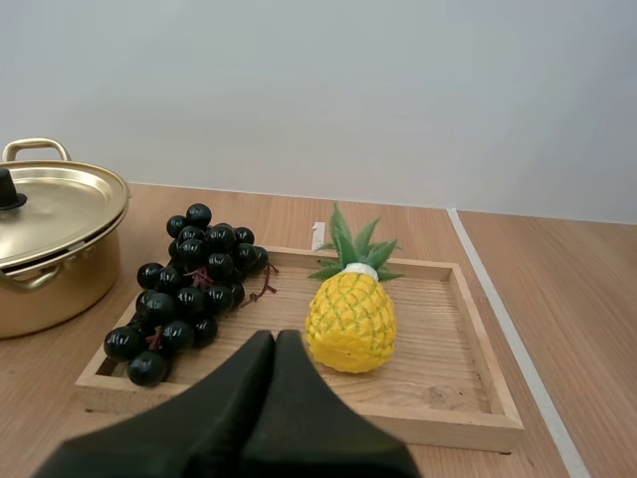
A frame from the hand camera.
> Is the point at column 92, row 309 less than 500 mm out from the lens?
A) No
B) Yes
B) Yes
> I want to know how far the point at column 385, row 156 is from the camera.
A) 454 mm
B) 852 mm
A) 454 mm
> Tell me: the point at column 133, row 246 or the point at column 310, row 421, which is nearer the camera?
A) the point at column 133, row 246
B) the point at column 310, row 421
B) the point at column 310, row 421
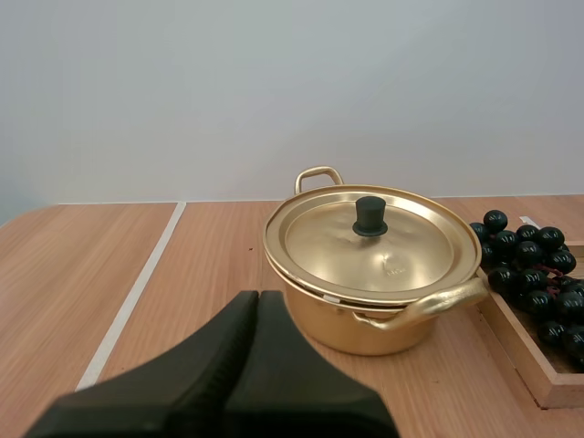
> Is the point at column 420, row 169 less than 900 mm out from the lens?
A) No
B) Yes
B) Yes
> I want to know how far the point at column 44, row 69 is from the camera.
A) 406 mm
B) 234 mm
A) 406 mm
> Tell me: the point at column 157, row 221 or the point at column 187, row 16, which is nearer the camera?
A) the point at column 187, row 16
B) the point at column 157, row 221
A) the point at column 187, row 16
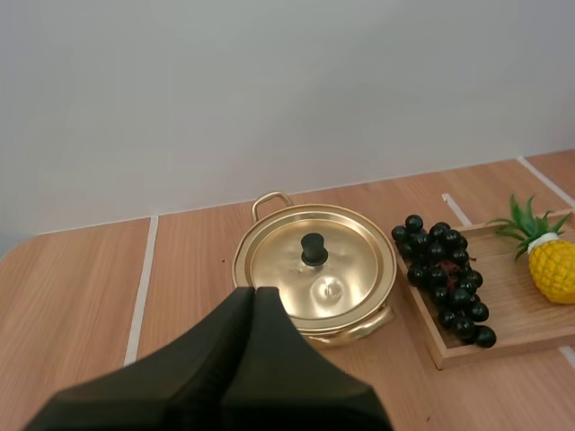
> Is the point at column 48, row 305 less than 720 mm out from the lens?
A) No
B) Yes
B) Yes
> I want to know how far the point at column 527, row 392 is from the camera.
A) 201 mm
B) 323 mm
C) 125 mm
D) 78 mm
B) 323 mm
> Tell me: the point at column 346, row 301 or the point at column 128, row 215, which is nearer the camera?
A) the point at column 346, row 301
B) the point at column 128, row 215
A) the point at column 346, row 301
